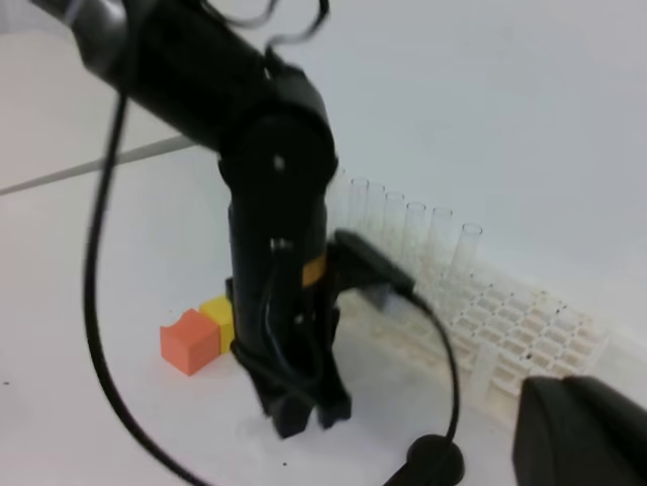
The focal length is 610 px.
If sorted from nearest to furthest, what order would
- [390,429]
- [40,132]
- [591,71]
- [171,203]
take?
[390,429] < [591,71] < [171,203] < [40,132]

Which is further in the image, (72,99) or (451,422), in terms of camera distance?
(72,99)

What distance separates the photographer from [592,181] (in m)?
0.61

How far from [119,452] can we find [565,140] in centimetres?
49.9

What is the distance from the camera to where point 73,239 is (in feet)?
2.26

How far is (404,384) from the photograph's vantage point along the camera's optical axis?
0.55 meters

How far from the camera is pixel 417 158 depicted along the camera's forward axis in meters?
0.76

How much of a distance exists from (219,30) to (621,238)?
46.6 cm

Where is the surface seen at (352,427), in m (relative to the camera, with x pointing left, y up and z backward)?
(-0.032, -0.136, -0.502)

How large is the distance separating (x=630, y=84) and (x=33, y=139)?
76.4 centimetres

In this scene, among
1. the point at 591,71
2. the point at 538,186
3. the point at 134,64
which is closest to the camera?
the point at 134,64

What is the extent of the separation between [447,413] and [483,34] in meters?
0.39

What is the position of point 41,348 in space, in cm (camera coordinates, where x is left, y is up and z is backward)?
(23.8, -7.7, -54.5)

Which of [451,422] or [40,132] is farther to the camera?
[40,132]

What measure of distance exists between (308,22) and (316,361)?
56.9 cm

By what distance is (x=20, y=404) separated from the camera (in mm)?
492

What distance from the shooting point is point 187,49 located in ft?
0.99

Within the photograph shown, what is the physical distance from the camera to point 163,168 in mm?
857

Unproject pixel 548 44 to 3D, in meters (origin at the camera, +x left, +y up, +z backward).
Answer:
(-0.227, 0.208, -0.597)

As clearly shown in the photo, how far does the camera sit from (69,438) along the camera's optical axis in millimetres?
469

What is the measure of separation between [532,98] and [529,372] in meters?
0.29

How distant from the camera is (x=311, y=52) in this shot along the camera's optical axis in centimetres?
83.2
